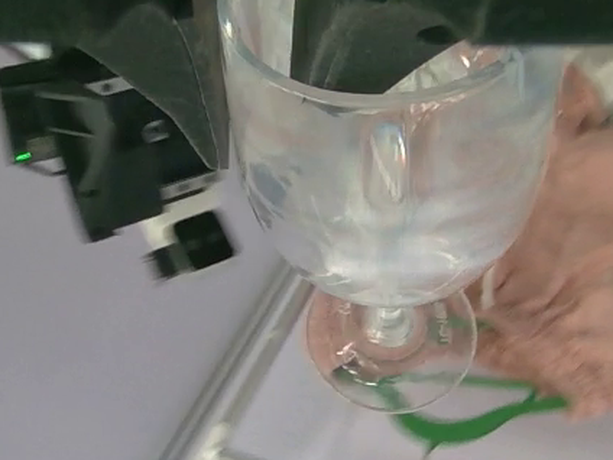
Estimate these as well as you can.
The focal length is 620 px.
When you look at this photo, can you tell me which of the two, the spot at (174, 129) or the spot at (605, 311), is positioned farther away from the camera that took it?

The spot at (605, 311)

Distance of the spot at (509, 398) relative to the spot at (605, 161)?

281 mm

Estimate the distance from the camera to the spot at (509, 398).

536 mm

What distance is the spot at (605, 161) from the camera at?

664 mm

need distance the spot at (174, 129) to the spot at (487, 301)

332 mm

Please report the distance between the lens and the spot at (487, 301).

579 mm

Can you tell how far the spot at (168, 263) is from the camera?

437 mm

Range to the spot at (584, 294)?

535 mm

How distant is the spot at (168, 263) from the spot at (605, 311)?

343 mm

